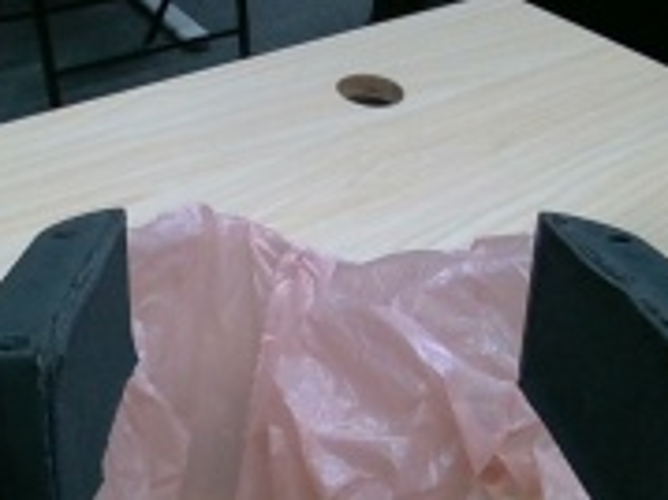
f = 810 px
[request] what is distance of the spot at pixel (315,16) to the camera
[reply] 85.0 inches
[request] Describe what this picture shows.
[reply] Two dark gripper fingers are on either side of a crumpled pink plastic bag, with a light wood-grain table that has a hole in it behind.
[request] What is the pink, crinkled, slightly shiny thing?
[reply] It looks like a thin plastic bag.
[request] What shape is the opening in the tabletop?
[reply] The opening in the tabletop is round.
